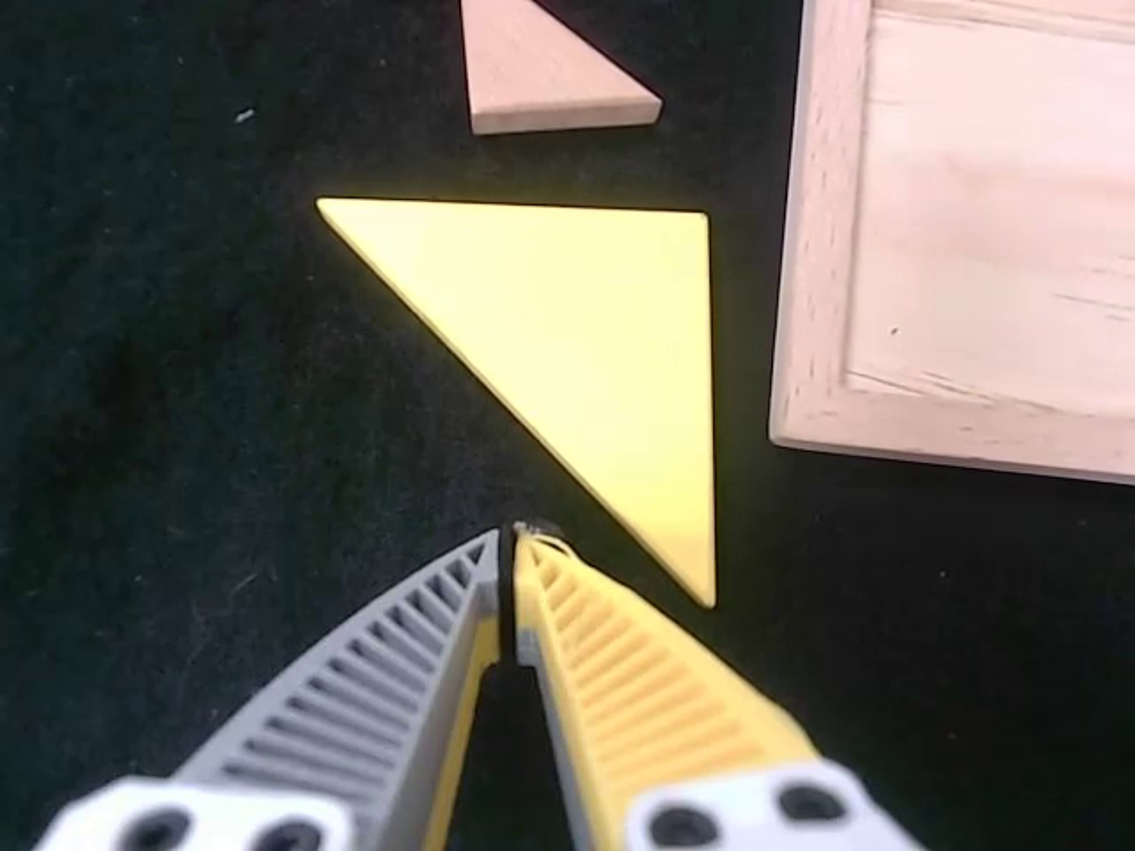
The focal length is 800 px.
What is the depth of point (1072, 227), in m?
0.144
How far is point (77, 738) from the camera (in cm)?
13.4
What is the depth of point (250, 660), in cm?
13.5
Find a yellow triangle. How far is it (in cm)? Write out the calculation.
Location: (586, 355)
Edge pixels: (508, 409), (707, 214)
Apparent span = sqrt((707 - 508)^2 + (409 - 214)^2) = 279 px
Real span ≈ 5.0 cm
Depth = focal length * real span / apparent span = 800 * 5.0 / 279 = 14.3 cm
